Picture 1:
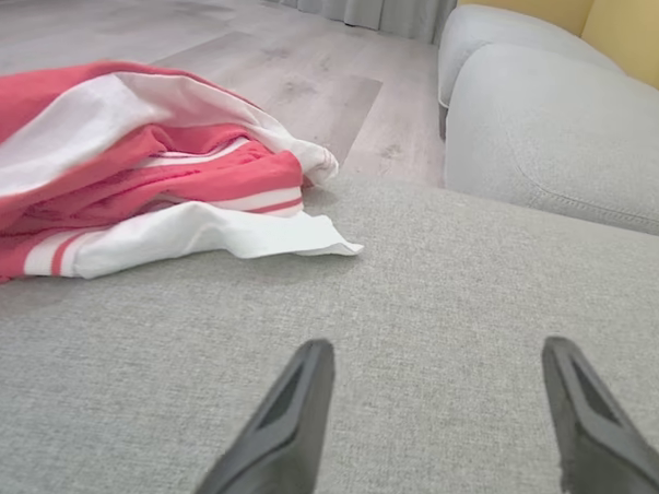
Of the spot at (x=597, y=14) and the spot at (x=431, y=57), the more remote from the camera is the spot at (x=431, y=57).
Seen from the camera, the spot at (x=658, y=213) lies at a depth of 0.57 meters.
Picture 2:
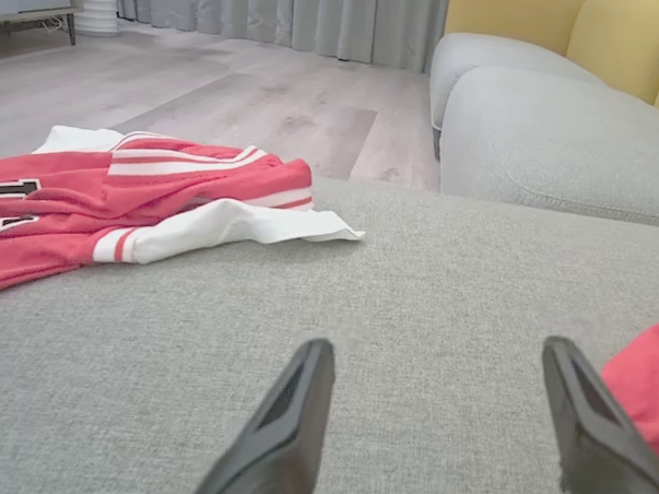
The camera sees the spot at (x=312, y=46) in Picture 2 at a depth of 3.77 meters.
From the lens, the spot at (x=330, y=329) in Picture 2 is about 0.26 meters away.
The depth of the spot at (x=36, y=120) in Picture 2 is 1.80 meters.
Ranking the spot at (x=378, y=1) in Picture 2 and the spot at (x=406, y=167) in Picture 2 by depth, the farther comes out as the spot at (x=378, y=1) in Picture 2.
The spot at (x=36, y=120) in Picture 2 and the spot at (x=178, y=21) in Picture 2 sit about 2.32 meters from each other.
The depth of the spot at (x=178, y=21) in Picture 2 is 3.86 meters.
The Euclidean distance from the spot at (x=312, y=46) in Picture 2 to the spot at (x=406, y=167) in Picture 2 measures 2.26 meters.
